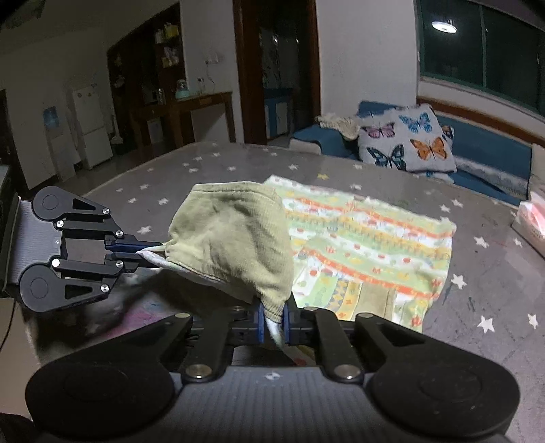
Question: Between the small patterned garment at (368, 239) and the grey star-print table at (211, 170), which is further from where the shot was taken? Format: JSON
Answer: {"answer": "grey star-print table"}

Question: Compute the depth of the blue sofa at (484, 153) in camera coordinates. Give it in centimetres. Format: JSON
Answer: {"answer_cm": 119.3}

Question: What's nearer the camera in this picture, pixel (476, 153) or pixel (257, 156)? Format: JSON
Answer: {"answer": "pixel (257, 156)"}

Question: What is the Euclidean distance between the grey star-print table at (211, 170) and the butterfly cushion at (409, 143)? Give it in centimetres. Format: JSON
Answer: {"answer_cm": 121.2}

